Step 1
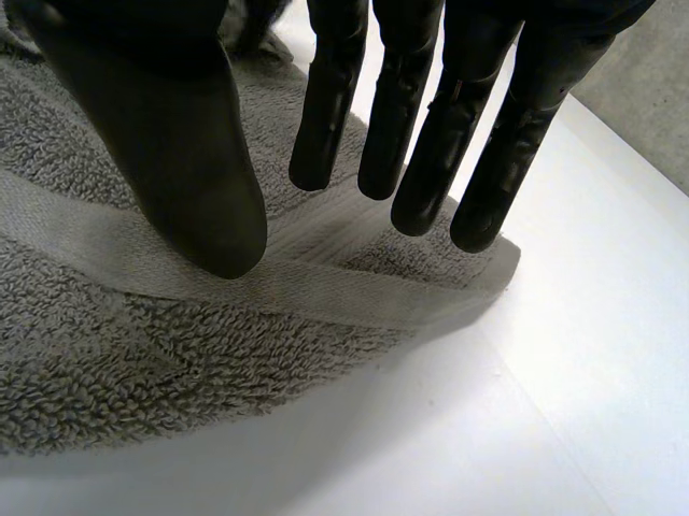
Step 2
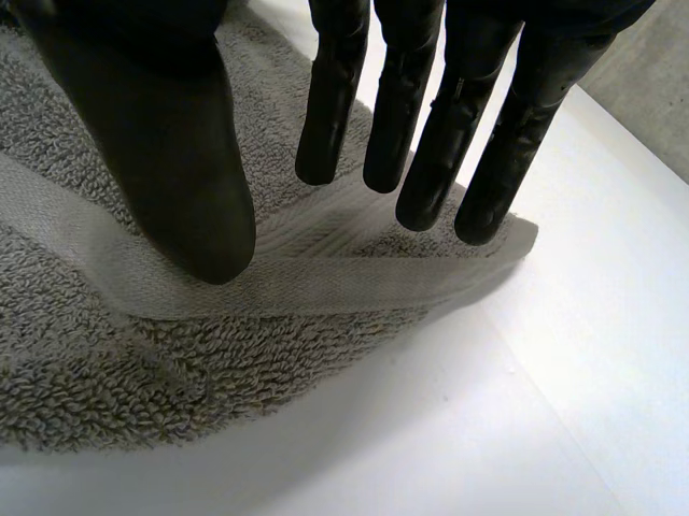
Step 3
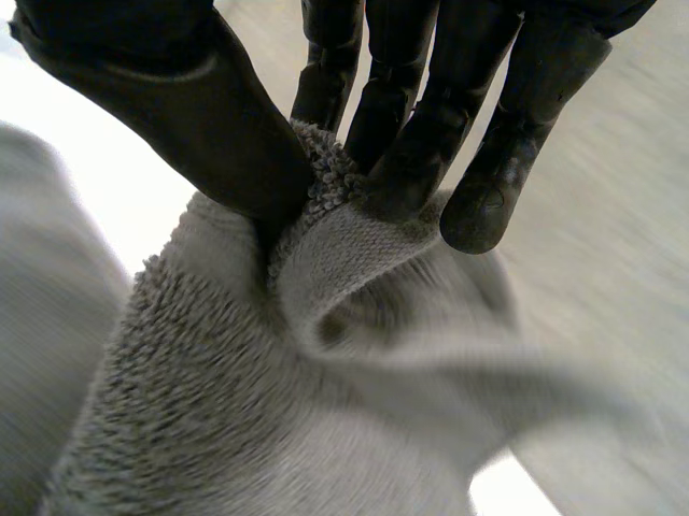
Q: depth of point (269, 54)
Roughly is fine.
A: 0.76 metres
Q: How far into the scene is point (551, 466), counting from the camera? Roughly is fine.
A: 0.53 metres
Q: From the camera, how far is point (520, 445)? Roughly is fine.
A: 0.54 metres
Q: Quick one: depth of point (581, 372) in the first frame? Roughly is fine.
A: 0.22 metres
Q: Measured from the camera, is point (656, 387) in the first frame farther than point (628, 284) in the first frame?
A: no
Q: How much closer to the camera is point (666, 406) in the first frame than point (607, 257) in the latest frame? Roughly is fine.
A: 0.27 metres
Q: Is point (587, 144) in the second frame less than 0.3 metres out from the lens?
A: no
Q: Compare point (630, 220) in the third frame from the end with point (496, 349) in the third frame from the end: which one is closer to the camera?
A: point (496, 349) in the third frame from the end
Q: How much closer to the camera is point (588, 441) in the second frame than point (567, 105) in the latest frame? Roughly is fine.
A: 0.34 metres
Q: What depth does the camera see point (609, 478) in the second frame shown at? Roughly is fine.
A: 0.19 metres
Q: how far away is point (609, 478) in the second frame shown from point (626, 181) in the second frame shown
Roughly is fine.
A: 0.38 metres
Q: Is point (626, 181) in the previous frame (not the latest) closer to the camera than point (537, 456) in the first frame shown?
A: no
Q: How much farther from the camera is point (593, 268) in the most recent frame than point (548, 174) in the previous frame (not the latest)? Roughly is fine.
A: 0.14 metres
